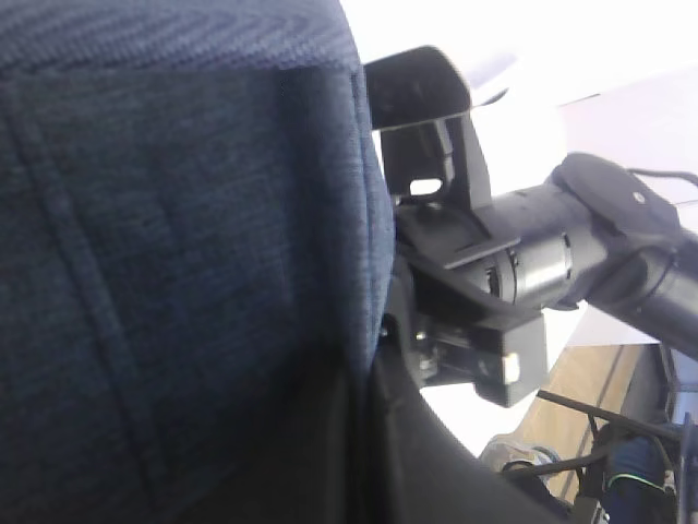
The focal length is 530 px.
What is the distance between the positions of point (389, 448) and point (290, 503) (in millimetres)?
20

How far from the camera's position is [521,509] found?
0.064 metres

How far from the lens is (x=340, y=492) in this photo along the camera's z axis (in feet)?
0.227

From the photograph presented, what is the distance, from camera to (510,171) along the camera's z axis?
58.3cm

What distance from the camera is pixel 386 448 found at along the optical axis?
0.080m

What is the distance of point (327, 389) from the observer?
0.317 feet

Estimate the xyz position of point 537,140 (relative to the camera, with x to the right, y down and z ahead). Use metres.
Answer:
(0.230, -0.127, 0.661)

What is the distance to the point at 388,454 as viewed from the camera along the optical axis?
7.8 cm

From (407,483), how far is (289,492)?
0.050ft

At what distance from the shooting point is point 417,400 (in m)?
0.094

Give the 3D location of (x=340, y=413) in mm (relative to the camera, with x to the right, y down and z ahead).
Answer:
(-1, 28, 90)

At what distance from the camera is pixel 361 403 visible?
0.341ft

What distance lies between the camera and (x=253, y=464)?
0.074 meters

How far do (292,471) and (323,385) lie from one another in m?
0.026

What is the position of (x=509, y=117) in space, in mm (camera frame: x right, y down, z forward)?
(179, -141, 601)

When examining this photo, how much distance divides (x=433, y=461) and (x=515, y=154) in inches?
22.38

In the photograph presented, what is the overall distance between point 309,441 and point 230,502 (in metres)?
0.018
